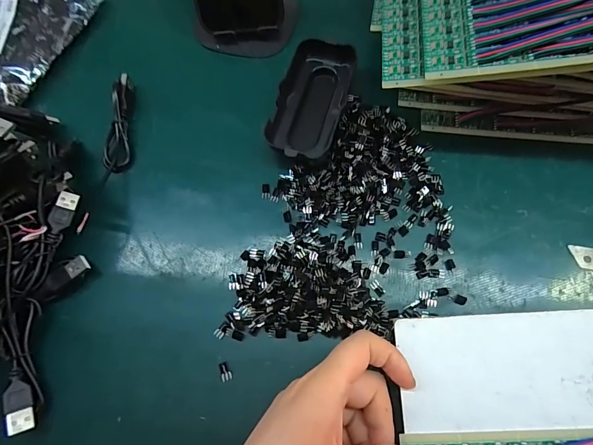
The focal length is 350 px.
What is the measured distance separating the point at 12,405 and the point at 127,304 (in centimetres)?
8.1

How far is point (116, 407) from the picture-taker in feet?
0.796

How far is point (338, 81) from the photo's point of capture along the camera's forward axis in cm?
30.5

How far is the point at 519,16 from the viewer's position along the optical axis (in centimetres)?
21.1

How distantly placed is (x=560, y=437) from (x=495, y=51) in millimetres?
229

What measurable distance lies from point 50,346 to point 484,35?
0.353 metres

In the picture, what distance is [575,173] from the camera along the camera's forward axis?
26.8 centimetres

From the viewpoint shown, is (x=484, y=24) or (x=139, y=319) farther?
(x=139, y=319)

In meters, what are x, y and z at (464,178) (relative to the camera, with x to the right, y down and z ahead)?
(0.137, -0.036, 0.275)

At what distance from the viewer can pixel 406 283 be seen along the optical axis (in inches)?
9.95

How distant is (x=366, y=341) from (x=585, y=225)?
20.6 centimetres

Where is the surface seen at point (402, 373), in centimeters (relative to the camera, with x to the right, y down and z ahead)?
(6.0, 8.4, 19.3)

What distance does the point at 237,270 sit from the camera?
0.872 ft

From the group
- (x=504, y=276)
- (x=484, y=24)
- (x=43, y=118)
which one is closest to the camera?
(x=484, y=24)

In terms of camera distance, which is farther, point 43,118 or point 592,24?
point 43,118

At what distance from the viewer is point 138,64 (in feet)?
1.127

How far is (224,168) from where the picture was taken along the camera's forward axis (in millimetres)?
297

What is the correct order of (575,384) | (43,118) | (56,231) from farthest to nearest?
(43,118)
(56,231)
(575,384)

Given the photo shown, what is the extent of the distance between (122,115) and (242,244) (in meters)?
0.151

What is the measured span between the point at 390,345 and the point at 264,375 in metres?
0.093

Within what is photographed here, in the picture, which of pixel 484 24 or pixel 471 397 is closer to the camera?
pixel 471 397

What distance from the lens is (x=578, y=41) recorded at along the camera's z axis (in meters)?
0.196

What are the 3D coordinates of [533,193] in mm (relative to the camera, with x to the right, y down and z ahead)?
(191, -23, 266)
